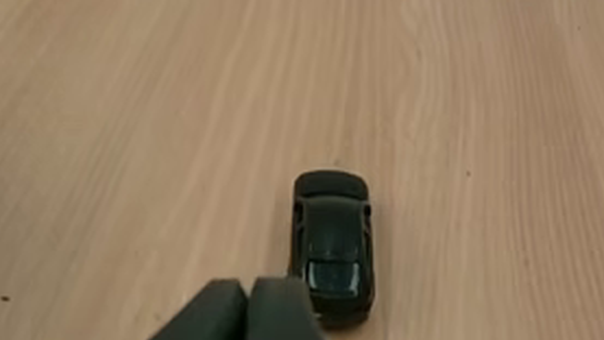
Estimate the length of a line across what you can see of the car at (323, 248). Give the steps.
Actual size ~ 2.5 cm
Edge pixels: (293, 248), (371, 248)
Apparent size = 371 - 293 = 78 px
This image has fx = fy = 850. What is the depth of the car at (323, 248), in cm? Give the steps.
Depth = focal length * actual size / apparent size = 850 * 2.5 / 78 = 27.2 cm
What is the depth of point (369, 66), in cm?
39.3
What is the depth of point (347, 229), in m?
0.273
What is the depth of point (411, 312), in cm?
27.7
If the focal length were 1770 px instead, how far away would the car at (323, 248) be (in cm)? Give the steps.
Depth = focal length * actual size / apparent size = 1770 * 2.5 / 78 = 56.7 cm
